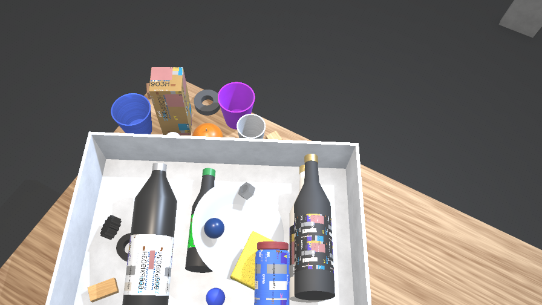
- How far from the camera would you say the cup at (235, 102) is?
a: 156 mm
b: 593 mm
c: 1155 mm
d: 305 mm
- c
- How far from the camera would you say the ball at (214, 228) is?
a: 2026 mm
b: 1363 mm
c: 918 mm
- c
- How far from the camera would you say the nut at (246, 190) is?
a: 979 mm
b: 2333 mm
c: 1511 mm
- a
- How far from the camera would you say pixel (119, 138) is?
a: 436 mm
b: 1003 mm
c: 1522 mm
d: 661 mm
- b
